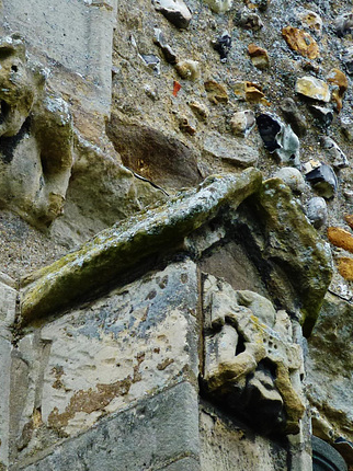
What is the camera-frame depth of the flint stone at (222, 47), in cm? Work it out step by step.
Edge pixels: (215, 38), (227, 56)
True span parallel to the image plane ≈ 7.5 cm
Span in pixels = sqrt((227 - 215)^2 + (56 - 38)^2) = 22 px
Focal length ≈ 3060 px
Depth = focal length * true span / span in pixels = 3060 * 7.5 / 22 = 1043.2 cm
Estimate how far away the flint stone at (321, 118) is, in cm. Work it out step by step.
Edge pixels: (310, 112), (333, 112)
True span parallel to the image plane ≈ 8.0 cm
Span in pixels = 333 - 310 = 23 px
Depth = focal length * true span / span in pixels = 3060 * 8.0 / 23 = 1064.3 cm
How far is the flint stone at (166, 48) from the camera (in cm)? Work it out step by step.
Edge pixels: (153, 28), (175, 65)
True span parallel to the image plane ≈ 13.8 cm
Span in pixels = sqrt((175 - 153)^2 + (65 - 28)^2) = 43 px
Depth = focal length * true span / span in pixels = 3060 * 13.8 / 43 = 982.0 cm
